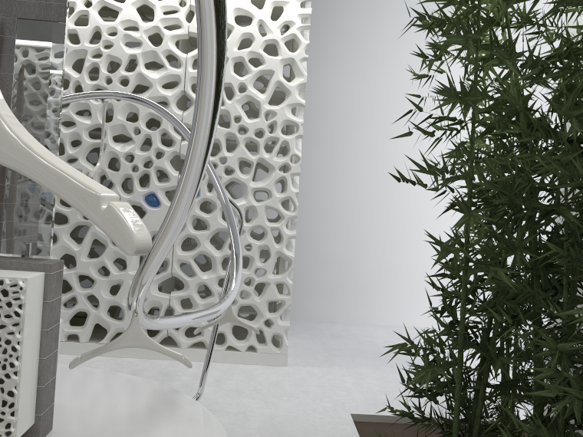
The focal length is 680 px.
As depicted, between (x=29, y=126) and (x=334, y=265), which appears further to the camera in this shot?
(x=334, y=265)

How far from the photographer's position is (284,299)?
5.66 m

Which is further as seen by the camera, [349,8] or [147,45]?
[349,8]

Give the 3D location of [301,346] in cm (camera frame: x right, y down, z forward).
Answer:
(10, 122, 652)

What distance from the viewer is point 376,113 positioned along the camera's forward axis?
791cm

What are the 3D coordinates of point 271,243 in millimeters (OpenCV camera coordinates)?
(-167, 206, 5639)

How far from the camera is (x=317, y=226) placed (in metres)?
7.93

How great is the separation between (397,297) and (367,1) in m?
3.49

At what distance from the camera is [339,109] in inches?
311

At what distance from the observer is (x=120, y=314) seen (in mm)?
7526

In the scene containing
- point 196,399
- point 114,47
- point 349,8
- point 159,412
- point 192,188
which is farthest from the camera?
point 349,8

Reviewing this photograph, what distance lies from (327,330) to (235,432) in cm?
345

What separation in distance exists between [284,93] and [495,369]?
3667 mm

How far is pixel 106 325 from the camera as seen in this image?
5.63m

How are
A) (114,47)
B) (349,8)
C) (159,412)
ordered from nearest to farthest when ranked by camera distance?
(159,412) < (114,47) < (349,8)

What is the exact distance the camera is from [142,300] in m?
2.38

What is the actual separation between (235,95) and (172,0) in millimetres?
941

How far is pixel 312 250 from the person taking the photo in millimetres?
7933

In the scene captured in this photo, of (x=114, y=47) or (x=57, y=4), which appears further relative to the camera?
(x=114, y=47)

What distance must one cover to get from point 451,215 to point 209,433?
5.14 m

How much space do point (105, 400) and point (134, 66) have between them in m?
3.75

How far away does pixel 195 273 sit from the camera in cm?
564

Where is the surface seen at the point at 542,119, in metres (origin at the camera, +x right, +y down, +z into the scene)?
(1.11, -0.44, 2.98)
